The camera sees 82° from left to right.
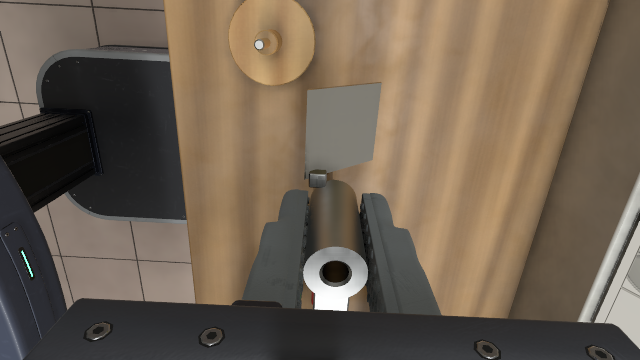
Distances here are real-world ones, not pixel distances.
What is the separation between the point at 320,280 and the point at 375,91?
9.5 centimetres

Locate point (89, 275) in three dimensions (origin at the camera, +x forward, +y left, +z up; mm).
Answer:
(1475, 925, -383)

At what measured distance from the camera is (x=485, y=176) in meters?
0.390

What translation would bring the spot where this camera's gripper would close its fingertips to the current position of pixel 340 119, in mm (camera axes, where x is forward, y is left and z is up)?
(3, -3, 41)

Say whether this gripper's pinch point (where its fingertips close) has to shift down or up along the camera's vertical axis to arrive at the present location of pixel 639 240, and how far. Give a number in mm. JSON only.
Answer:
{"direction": "down", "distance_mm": 34}

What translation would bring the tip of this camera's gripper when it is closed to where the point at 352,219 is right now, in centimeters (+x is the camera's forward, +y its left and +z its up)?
(-2.2, -0.6, -0.1)

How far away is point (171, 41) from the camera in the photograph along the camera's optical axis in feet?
1.131

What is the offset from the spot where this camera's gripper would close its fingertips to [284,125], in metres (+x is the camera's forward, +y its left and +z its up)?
(0.210, 0.042, 0.069)

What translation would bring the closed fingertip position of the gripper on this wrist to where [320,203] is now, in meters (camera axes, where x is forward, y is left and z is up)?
(-0.011, 0.006, 0.004)

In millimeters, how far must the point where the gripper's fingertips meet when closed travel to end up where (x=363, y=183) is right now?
237

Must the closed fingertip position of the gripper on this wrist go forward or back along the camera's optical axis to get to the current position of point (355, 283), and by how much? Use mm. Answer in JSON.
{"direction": "back", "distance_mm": 37}

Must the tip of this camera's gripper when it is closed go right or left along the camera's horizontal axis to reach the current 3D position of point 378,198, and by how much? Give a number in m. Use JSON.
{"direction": "right", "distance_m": 0.018}

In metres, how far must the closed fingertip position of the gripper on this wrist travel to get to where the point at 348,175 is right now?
0.232

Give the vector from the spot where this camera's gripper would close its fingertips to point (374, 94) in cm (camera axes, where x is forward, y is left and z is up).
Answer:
(1.2, -2.0, 5.5)

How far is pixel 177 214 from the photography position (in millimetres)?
1068

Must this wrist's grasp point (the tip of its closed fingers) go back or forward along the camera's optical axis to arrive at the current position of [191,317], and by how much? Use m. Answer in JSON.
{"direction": "back", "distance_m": 0.092}

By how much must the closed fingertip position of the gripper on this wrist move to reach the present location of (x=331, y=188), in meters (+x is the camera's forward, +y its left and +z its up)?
(-0.002, 0.001, 0.010)

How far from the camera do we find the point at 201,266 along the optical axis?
44.4 centimetres

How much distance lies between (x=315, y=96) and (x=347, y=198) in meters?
0.045
